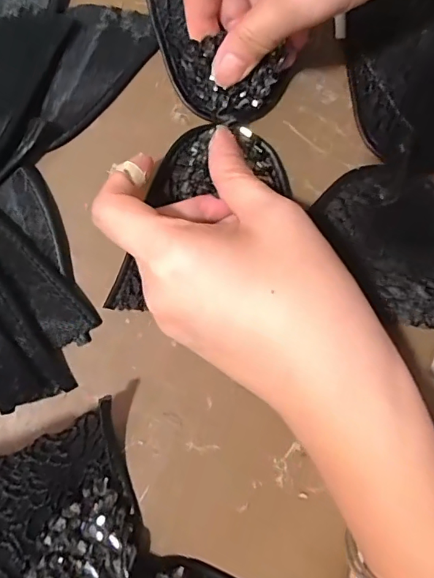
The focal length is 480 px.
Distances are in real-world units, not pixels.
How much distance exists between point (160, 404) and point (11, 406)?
0.243 feet

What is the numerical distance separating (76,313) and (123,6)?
0.584 feet

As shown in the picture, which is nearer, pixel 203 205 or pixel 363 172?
pixel 203 205

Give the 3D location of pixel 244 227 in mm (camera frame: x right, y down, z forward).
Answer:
(10, -27, 202)

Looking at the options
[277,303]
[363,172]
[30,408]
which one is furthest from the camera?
[363,172]

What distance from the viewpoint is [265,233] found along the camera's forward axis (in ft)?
0.651

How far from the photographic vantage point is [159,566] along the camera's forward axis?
0.242m

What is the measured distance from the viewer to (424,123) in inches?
10.81

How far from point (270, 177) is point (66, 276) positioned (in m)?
0.120

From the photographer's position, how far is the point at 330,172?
10.71 inches

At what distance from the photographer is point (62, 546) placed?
0.733ft

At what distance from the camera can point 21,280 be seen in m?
0.230

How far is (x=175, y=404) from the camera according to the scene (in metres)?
0.257

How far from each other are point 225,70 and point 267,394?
15.2 cm

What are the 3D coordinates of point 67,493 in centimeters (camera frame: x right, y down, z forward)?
(-7.0, 9.2, 23.4)

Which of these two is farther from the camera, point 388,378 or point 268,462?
point 268,462

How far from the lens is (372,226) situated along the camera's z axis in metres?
0.272

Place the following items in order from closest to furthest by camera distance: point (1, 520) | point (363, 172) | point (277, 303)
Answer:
point (277, 303)
point (1, 520)
point (363, 172)

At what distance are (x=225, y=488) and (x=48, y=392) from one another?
0.099 m

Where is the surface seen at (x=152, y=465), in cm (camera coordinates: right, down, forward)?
(-3.3, 8.5, 25.3)

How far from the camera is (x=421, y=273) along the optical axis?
0.264 m

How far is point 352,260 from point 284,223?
76 mm

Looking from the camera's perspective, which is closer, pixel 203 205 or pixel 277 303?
pixel 277 303
